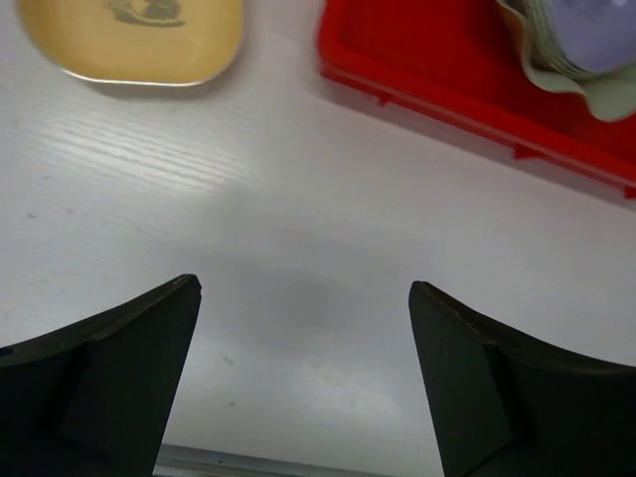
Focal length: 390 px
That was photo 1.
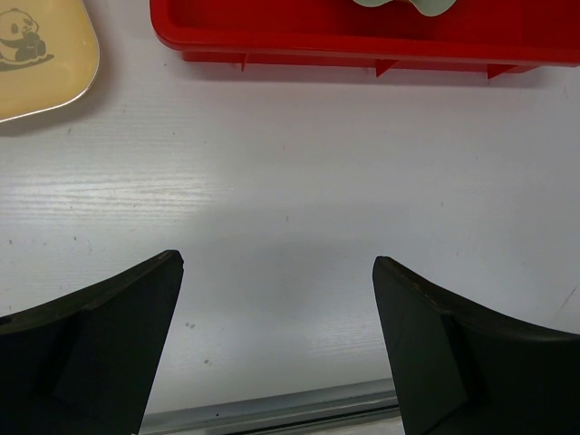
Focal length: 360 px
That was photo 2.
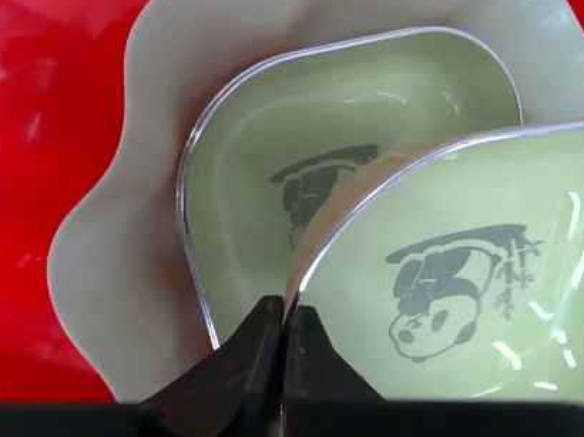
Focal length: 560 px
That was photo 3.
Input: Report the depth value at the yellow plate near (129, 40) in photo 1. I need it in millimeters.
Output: 288 mm.
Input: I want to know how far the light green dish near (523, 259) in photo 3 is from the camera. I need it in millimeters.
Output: Maybe 186 mm.
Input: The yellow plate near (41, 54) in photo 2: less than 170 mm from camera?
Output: Nope
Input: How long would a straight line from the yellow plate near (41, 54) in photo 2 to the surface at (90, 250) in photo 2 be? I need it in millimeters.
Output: It comes to 176 mm.
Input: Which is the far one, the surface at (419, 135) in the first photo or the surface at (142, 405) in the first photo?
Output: It's the surface at (419, 135) in the first photo.
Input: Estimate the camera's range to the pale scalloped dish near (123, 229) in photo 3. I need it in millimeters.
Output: Looks like 162 mm.
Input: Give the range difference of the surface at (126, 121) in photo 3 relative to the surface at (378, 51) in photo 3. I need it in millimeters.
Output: Estimated -55 mm.
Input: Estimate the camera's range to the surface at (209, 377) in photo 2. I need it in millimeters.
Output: Looks like 350 mm.
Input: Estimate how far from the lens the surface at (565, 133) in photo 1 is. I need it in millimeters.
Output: Its depth is about 385 mm.
